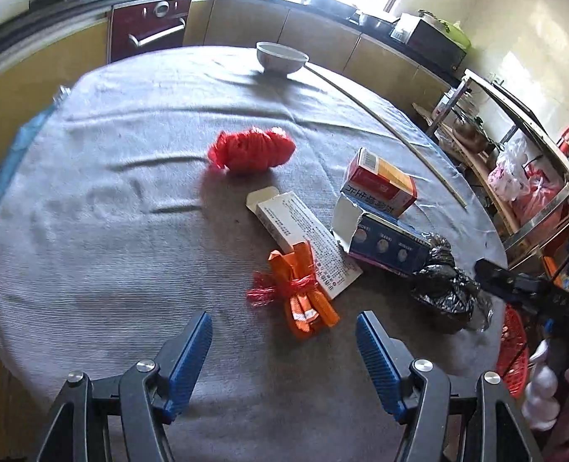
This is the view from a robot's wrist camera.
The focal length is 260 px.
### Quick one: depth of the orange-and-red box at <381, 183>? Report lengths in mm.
270 millimetres

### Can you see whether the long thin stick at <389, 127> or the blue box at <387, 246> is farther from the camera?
The long thin stick

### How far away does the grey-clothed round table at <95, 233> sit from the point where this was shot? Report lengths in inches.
6.9 inches

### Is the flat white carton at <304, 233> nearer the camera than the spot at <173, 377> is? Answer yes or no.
No

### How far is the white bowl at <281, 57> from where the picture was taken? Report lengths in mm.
431 millimetres

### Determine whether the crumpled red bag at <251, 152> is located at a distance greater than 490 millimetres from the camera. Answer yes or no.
No

